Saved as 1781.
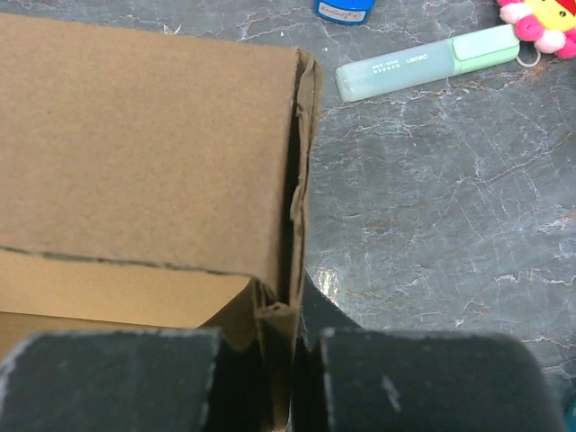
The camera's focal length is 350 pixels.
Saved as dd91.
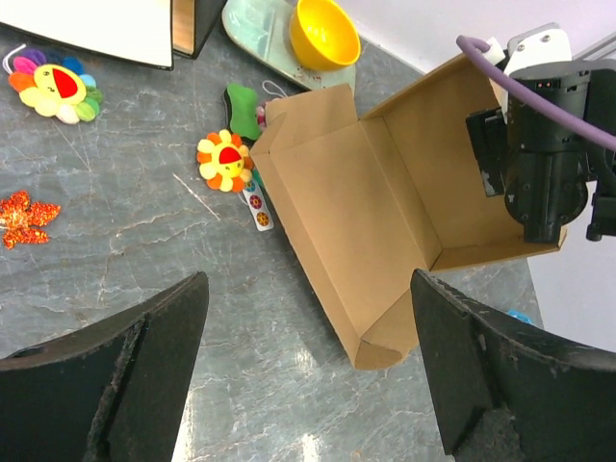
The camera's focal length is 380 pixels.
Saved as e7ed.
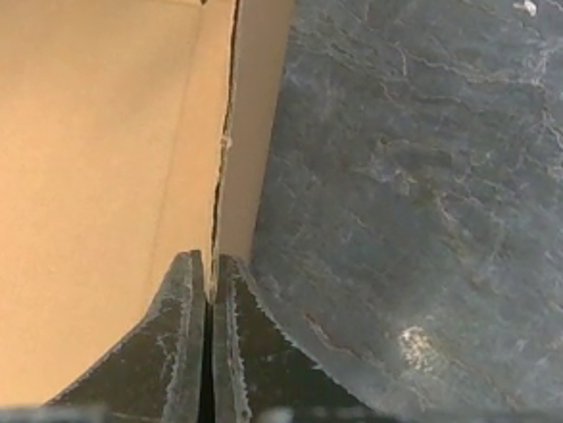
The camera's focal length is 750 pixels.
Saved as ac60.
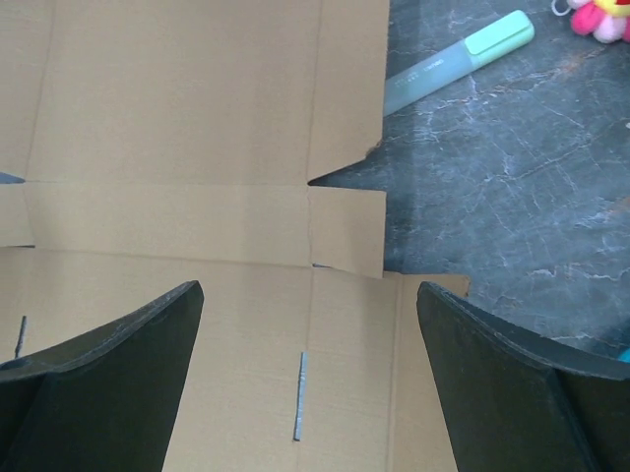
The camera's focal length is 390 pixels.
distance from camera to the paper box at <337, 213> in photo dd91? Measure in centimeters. 50.3 centimetres
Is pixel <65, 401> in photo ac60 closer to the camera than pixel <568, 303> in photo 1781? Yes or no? yes
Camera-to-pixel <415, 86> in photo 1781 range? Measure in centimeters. 23.1 centimetres
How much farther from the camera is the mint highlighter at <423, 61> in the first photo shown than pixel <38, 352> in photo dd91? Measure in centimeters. 14.4 centimetres
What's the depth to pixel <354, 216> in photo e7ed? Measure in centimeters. 38.0 centimetres
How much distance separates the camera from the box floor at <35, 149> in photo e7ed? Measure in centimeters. 39.9 centimetres
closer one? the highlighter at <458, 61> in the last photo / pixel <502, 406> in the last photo pixel <502, 406> in the last photo
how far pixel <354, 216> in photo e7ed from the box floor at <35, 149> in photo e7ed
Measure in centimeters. 17.5 centimetres
